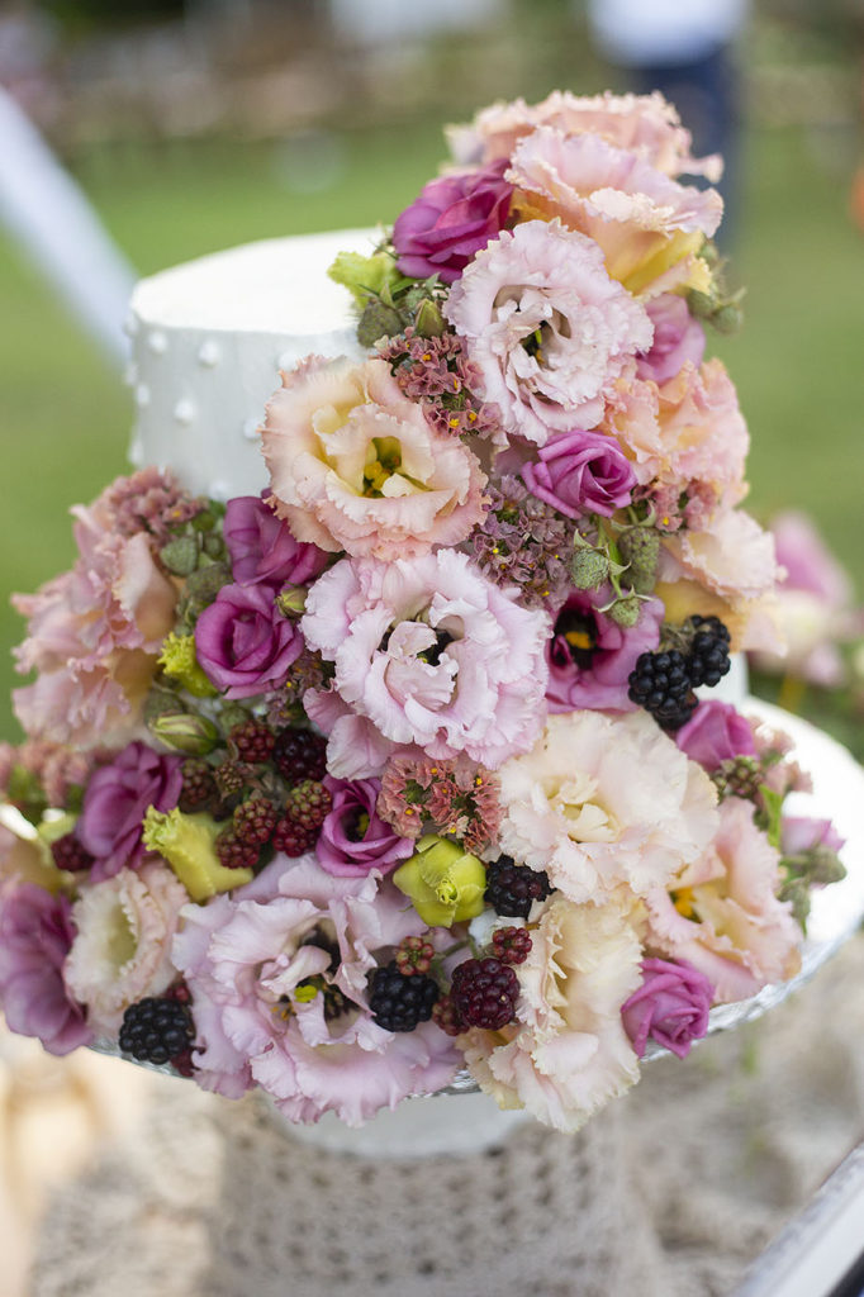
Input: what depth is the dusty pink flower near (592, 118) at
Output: About 23.8 in.
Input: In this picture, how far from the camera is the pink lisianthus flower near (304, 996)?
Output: About 21.9 in from the camera.
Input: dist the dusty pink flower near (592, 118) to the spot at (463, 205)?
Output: Best guess: 2.2 in.
